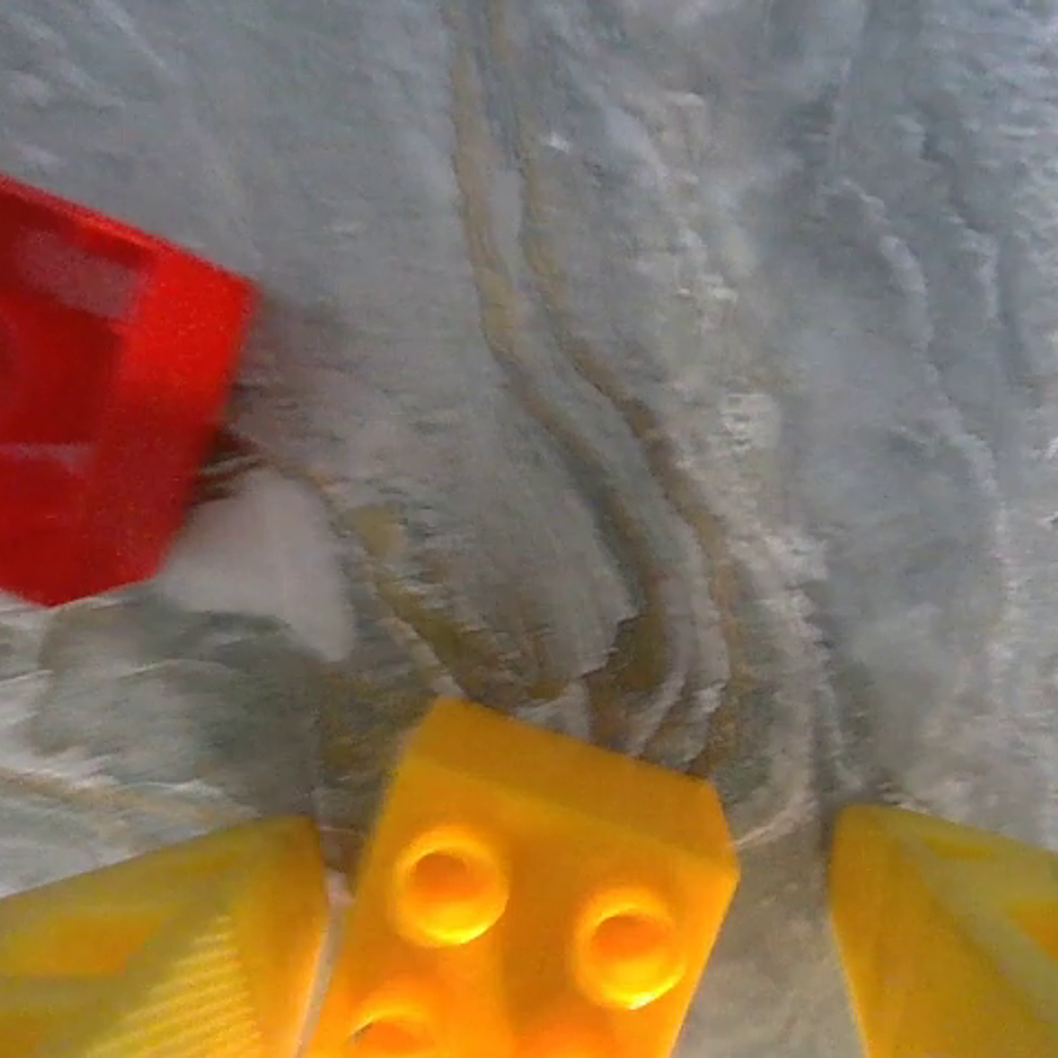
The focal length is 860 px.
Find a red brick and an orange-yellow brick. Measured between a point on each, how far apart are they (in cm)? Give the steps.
Red brick: at (16, 419), depth ≈ 7.1 cm
Orange-yellow brick: at (523, 880), depth ≈ 7.4 cm
Difference across the image ≈ 5.8 cm
Depth difference = 7.4 - 7.1 = 0.3 cm
Straight-line distance = √(difference across the image² + depth difference²) = √(5.8² + 0.3²) = 5.8 cm
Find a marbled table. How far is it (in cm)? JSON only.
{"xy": [920, 331], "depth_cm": 8.8}
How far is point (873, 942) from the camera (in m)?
0.082
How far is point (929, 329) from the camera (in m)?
0.088
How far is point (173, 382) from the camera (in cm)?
7.5
